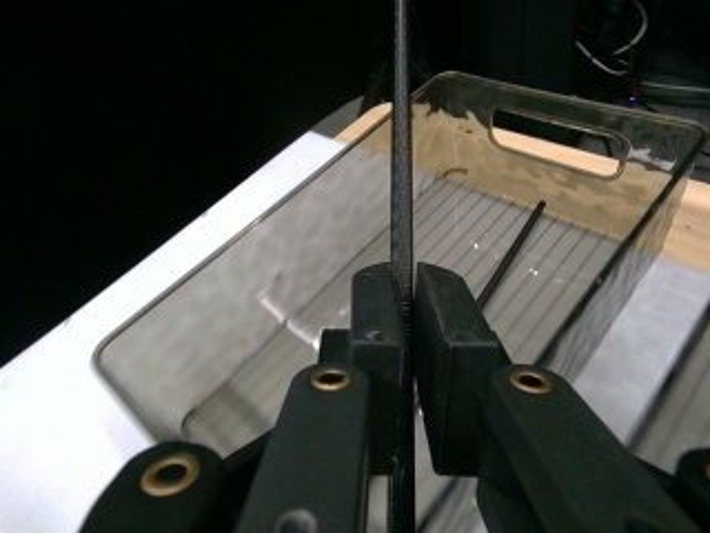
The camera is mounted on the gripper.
lens-to-spot at pixel (x=540, y=158) distance (metres): 0.30
closer to viewer the spot at pixel (x=14, y=114) vs the spot at pixel (x=289, y=272): spot at pixel (x=289, y=272)
the spot at pixel (x=688, y=192) vs the spot at pixel (x=506, y=329) depth delta (metres): 0.05
the spot at pixel (x=680, y=407) to the spot at pixel (x=540, y=158) dist (metres): 0.16
shallower of the spot at pixel (x=282, y=156) and the spot at pixel (x=680, y=407): spot at pixel (x=680, y=407)
d(the spot at pixel (x=282, y=156), the spot at pixel (x=688, y=192)) (metres): 0.30
